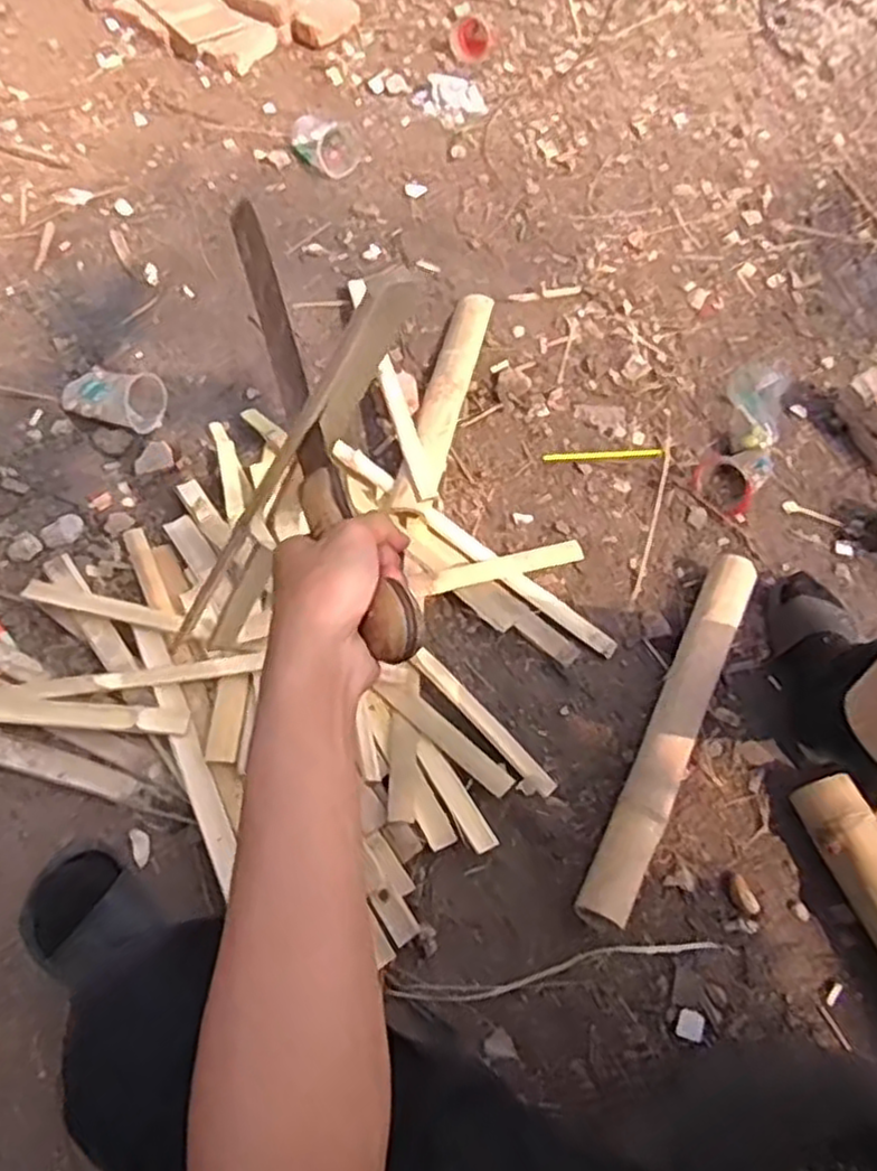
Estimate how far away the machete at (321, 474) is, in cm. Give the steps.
Edge pixels: (231, 221), (411, 657)
Actual size ≈ 30.1 cm
Apparent size = √((411 - 231)² + (657 - 221)²) = 472 px
Focal length ≈ 810 px
Depth = focal length · actual size / apparent size = 810 · 30.1 / 472 = 51.7 cm
